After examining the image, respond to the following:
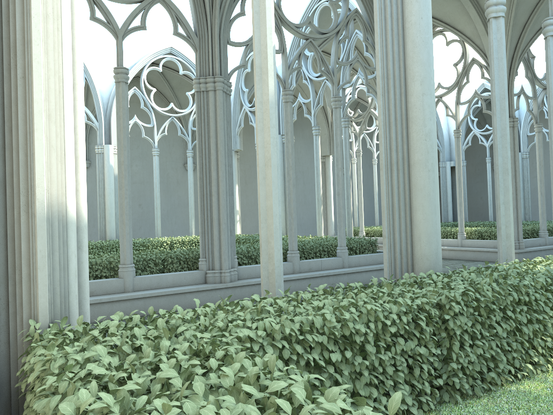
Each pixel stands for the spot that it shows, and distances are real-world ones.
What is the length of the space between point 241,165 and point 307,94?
5086mm

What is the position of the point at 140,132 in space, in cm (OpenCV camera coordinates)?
(-591, -328, 2085)

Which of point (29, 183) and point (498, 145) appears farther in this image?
point (498, 145)

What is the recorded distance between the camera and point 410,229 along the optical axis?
4.70 m

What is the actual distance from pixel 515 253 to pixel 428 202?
33.2ft

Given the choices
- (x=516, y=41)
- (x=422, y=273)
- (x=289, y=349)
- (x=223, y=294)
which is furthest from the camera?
(x=516, y=41)

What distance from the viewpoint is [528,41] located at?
1361 centimetres

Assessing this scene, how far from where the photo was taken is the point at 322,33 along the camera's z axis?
10387mm

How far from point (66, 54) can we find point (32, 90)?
415mm

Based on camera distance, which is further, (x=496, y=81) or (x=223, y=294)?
(x=223, y=294)

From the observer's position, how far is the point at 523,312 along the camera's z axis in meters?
4.04

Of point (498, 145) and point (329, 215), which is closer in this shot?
point (498, 145)

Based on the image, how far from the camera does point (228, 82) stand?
8.88 metres

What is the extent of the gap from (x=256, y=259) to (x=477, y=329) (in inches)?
237

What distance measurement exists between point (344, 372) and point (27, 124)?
2.40 m

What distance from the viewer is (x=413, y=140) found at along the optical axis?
15.3 ft

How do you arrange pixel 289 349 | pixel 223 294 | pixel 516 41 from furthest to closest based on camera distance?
pixel 516 41, pixel 223 294, pixel 289 349

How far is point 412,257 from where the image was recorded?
470cm

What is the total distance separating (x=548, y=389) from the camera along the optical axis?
3755 millimetres

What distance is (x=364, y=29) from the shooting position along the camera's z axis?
11011mm

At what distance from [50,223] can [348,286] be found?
2178mm

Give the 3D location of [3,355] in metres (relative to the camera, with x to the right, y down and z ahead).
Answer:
(-1.62, 0.88, 2.85)

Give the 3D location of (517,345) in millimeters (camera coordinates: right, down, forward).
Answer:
(1994, 1141, 3960)
